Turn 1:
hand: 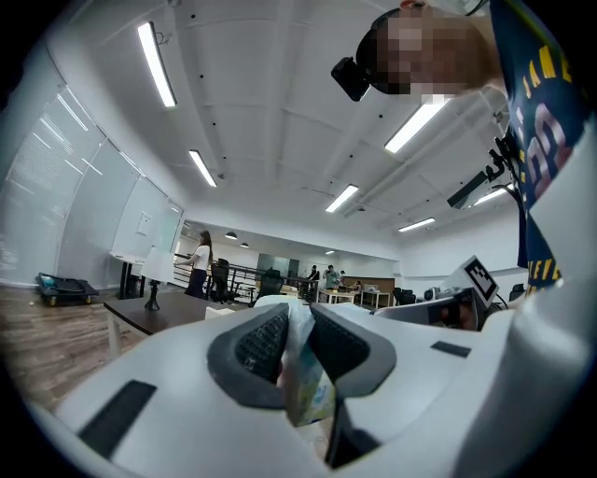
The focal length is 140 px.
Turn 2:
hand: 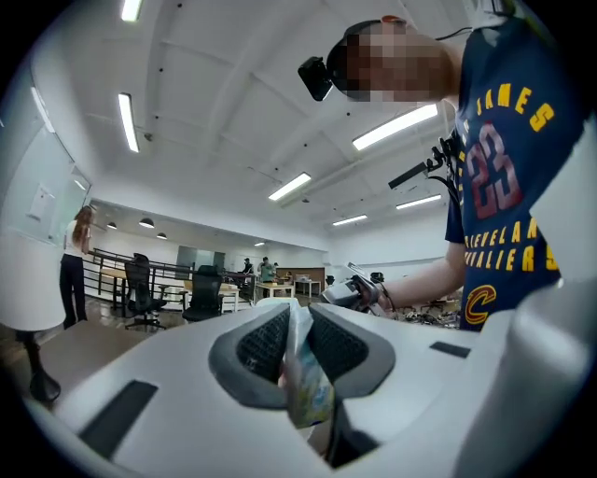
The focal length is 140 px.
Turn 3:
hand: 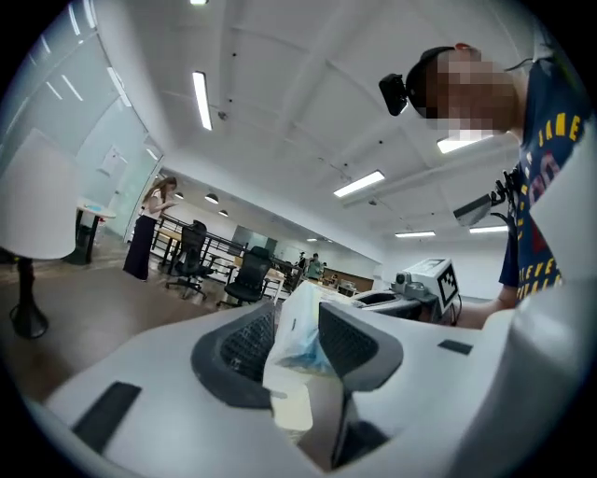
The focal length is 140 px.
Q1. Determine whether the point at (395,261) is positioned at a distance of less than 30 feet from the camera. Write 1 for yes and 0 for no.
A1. 1

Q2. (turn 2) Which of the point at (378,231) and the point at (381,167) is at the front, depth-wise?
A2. point at (381,167)

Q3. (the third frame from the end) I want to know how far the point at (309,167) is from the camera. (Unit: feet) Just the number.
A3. 11.1

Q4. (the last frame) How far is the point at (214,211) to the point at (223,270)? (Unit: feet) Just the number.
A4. 11.8

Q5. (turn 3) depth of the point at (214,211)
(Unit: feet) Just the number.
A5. 18.1

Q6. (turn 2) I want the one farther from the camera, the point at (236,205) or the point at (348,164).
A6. point at (236,205)

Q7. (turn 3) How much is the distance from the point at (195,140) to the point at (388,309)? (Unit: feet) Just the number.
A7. 16.2

